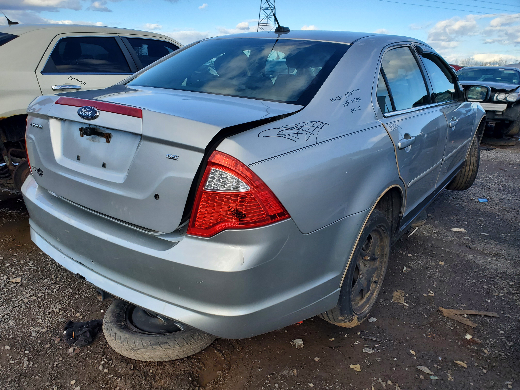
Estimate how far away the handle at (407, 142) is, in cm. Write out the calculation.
Endpoints: (397, 145), (415, 139)
True size ≈ 9.2 cm
Apparent size = sqrt((415 - 397)^2 + (145 - 139)^2) = 19 px
Focal length ≈ 390 px
Distance = focal length * true size / apparent size = 390 * 9.2 / 19 = 188.8 cm
